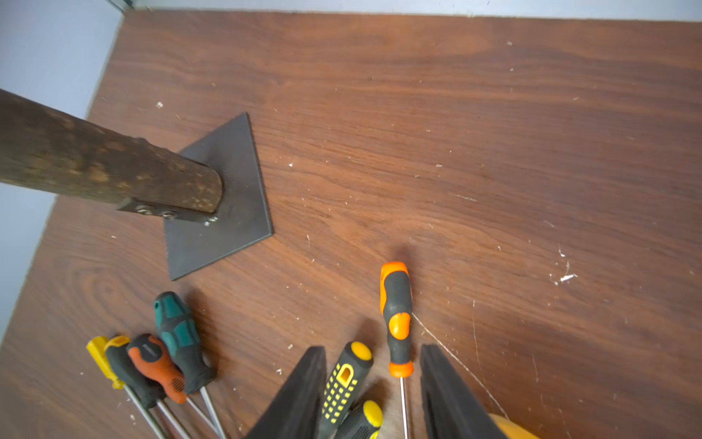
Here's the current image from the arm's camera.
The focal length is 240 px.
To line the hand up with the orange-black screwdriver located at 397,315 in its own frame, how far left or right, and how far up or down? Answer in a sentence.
The gripper should go 21 mm right and 56 mm down.

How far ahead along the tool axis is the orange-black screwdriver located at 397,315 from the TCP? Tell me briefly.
Something like 76 mm.

